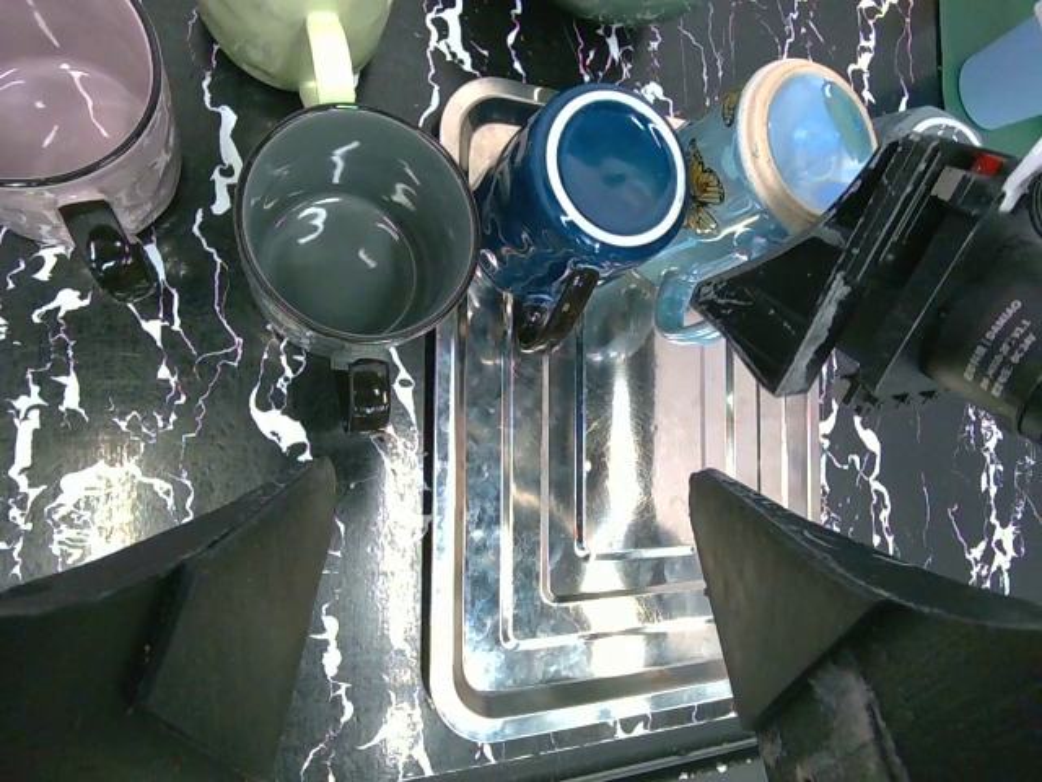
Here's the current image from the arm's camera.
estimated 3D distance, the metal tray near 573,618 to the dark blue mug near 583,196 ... 22.4 cm
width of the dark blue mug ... 7.6 cm
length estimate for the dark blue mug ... 11.4 cm
